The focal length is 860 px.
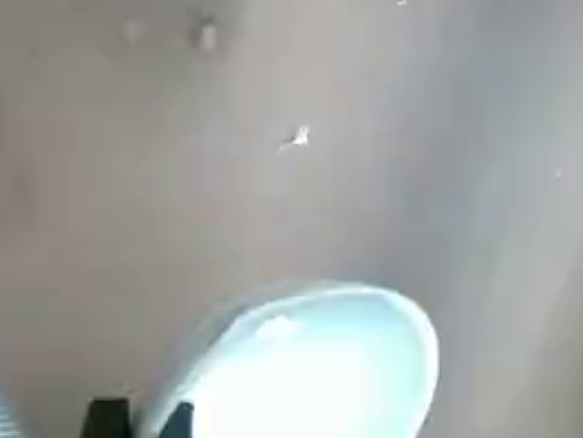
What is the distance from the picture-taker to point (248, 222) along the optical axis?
39.0 cm

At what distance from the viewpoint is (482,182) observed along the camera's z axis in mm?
468

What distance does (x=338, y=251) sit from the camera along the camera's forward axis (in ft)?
1.410

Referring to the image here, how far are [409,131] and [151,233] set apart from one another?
14.0 centimetres

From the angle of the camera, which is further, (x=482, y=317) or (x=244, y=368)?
(x=482, y=317)

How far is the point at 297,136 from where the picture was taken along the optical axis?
38.3cm

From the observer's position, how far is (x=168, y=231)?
1.204 feet

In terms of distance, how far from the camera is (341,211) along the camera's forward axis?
1.376 feet

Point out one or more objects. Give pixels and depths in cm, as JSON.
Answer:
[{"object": "crucible", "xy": [308, 377], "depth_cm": 15.8}]

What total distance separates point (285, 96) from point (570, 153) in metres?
0.205

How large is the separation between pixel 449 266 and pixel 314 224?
4.12 inches

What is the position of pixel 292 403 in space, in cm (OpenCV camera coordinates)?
(0.0, 3.3, 15.9)

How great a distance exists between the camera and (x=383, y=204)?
43.3 cm

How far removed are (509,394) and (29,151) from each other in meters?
0.377

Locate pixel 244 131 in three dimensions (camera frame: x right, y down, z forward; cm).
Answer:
(-2.1, -3.8, 36.7)

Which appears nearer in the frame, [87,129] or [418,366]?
[418,366]

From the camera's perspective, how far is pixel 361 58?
1.265 feet

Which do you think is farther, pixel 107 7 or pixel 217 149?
pixel 217 149
